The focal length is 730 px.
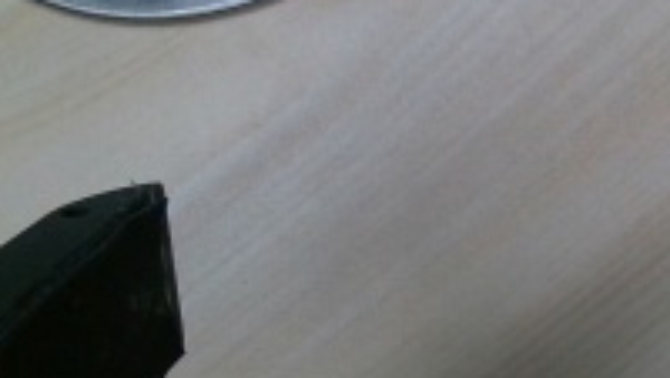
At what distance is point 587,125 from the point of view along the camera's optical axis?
145mm

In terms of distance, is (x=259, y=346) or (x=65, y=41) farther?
(x=65, y=41)

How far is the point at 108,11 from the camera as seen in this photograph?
0.577 ft

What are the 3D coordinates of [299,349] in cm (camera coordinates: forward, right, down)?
(15.1, -0.7, 3.3)

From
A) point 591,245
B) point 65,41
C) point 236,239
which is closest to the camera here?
point 591,245

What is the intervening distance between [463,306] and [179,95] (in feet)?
0.257

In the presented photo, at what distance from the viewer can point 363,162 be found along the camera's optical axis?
0.156 metres

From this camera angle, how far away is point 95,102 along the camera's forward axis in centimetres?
17.5

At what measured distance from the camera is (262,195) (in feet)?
0.526

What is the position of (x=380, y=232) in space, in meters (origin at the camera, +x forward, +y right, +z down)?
(0.152, 0.010, 0.009)

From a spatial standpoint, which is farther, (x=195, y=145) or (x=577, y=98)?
(x=195, y=145)

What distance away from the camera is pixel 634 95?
0.470ft

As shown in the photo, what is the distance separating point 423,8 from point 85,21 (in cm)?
7.8

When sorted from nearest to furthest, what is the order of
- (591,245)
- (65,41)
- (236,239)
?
(591,245), (236,239), (65,41)

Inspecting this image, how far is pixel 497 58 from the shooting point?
0.501 ft

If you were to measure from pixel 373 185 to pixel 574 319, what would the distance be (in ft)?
0.163

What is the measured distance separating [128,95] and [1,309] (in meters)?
0.112

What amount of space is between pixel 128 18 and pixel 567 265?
112 mm

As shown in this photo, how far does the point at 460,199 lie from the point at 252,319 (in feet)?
0.163

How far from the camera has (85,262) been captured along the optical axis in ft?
0.251

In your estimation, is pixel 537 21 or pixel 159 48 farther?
pixel 159 48

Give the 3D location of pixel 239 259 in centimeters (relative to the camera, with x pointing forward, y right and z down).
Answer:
(15.9, -1.9, 1.5)

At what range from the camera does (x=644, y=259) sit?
0.136 m
